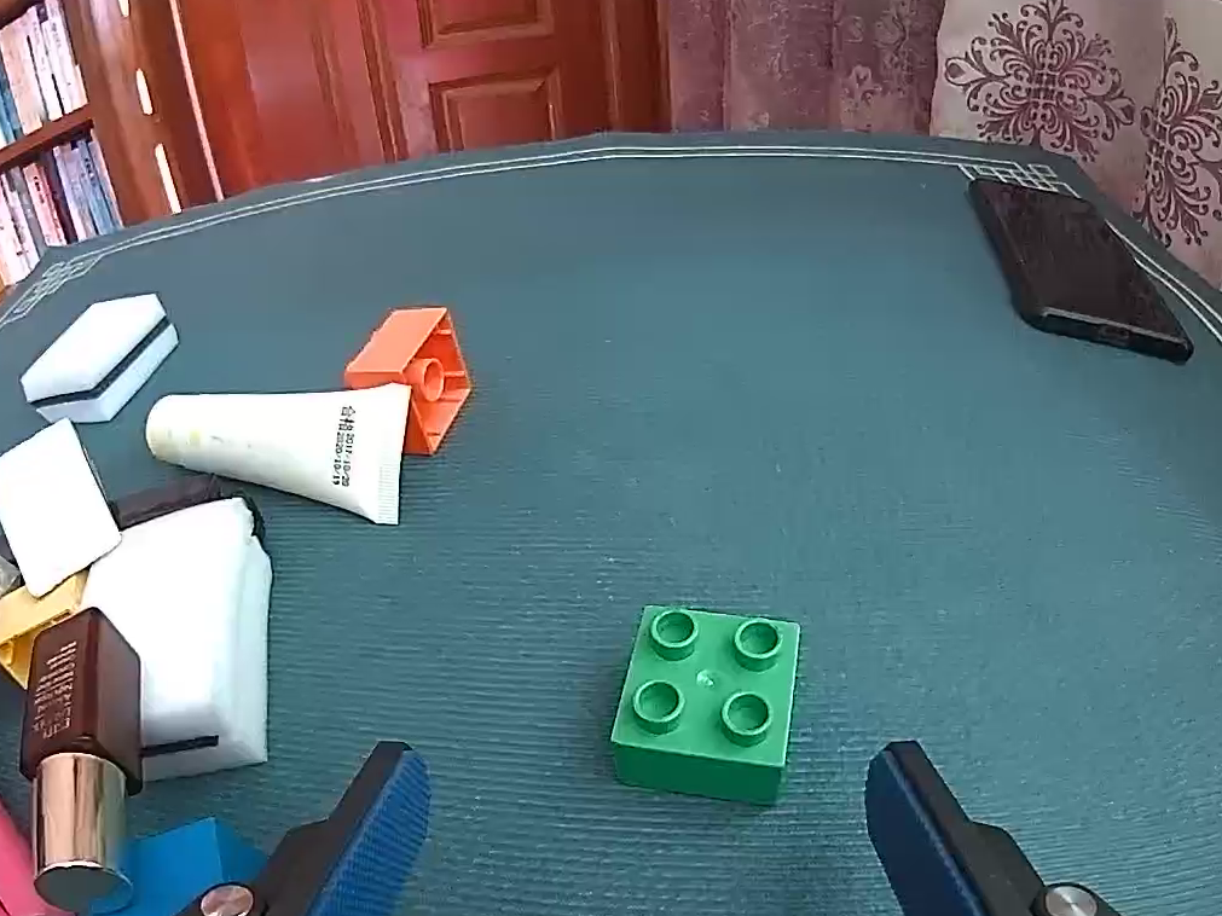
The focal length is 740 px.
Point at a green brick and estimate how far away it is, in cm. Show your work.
Location: (710, 702)
Edges: (692, 795), (715, 611)
Size in pixels = sqrt((715 - 692)^2 + (795 - 611)^2) = 185 px
True size: about 3.5 cm
Distance from the camera = focal length * true size / size in pixels = 740 * 3.5 / 185 = 14.0 cm
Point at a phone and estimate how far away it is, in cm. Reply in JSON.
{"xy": [1078, 270], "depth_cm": 26.1}
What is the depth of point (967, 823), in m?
0.087
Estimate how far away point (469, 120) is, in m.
0.942
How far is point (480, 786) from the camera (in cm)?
14.2
